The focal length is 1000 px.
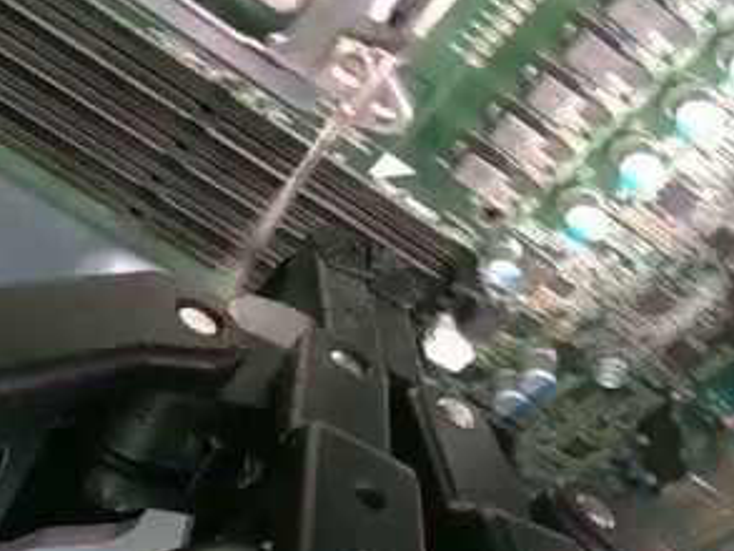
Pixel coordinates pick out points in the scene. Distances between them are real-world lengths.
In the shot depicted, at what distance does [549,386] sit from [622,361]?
0.061 ft

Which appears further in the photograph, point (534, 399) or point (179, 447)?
point (534, 399)

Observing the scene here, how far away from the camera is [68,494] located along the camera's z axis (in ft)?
0.332

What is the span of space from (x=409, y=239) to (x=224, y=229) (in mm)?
40

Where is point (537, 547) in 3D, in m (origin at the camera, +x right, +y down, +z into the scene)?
(0.016, 0.026, 0.097)

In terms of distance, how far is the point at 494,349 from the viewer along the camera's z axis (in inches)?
9.26

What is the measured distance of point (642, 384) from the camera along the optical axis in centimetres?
24.0

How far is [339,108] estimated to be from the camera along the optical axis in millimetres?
199

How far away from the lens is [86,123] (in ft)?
0.670

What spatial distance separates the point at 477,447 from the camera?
0.396 feet

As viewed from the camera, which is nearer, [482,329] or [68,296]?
[68,296]

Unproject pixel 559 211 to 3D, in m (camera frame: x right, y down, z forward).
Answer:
(0.039, -0.013, 0.212)

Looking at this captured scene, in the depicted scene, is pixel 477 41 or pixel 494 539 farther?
pixel 477 41

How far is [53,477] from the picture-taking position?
0.330 feet

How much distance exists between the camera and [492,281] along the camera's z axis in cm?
21.5

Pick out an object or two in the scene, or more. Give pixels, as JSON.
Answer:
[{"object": "thin wire locking lever", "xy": [289, 191]}]

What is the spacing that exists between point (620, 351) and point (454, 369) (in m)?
0.043

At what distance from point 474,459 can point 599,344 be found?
123 mm
